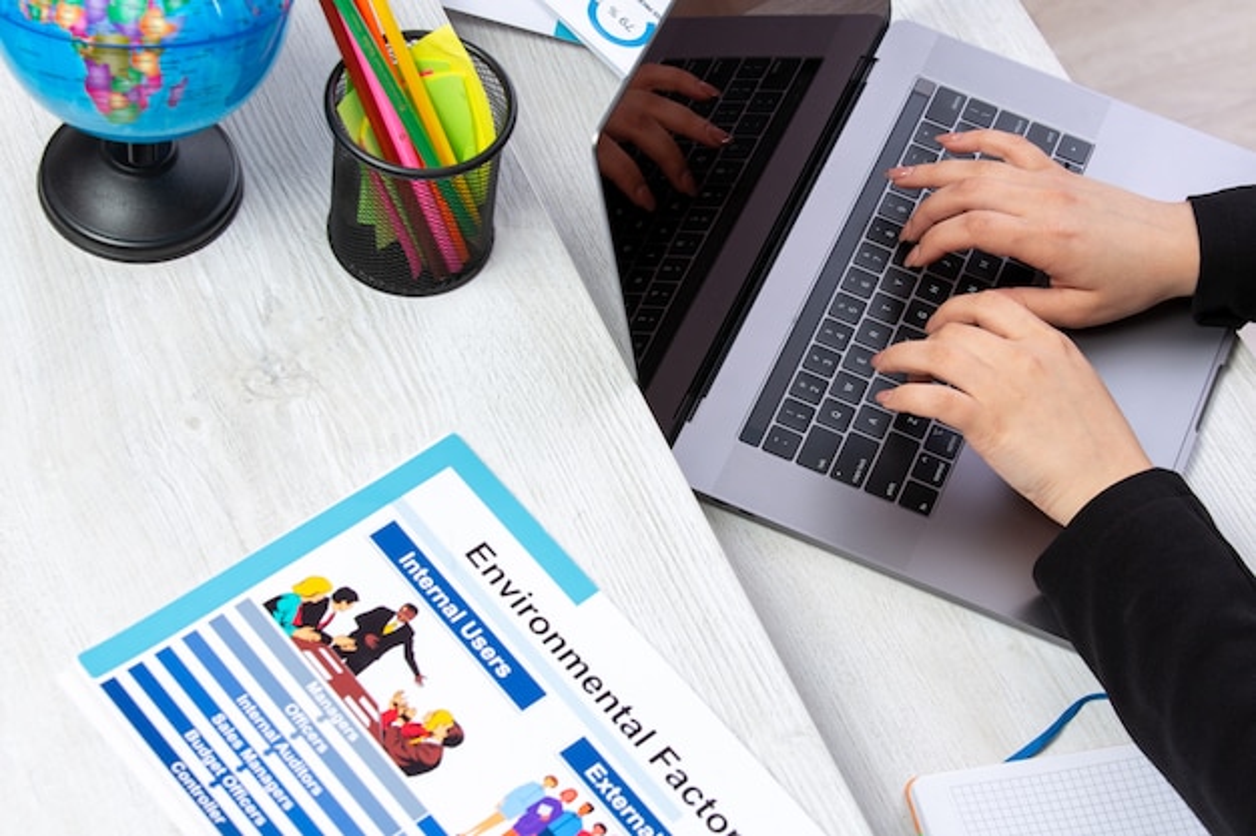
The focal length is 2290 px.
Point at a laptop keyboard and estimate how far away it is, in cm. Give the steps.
Location: (885, 313)
Opposite edges: (825, 474), (970, 97)
Span in pixels = sqrt((970 - 825)^2 + (474 - 97)^2) = 404 px
Real span ≈ 22.8 cm
Depth = focal length * real span / span in pixels = 2290 * 22.8 / 404 = 129.2 cm
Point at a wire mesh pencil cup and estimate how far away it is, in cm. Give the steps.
Location: (416, 201)
Opposite edges: (370, 285), (490, 57)
Span in pixels = sqrt((490 - 370)^2 + (285 - 57)^2) = 258 px
Real span ≈ 12.9 cm
Depth = focal length * real span / span in pixels = 2290 * 12.9 / 258 = 114.5 cm
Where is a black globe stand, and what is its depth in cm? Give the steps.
Location: (141, 193)
Opposite edges: (39, 189), (241, 193)
Span in pixels = sqrt((241 - 39)^2 + (193 - 189)^2) = 202 px
Real span ≈ 10.2 cm
Depth = focal length * real span / span in pixels = 2290 * 10.2 / 202 = 115.6 cm
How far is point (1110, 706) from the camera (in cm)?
120.1
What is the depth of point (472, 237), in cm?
116.1
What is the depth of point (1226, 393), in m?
1.314
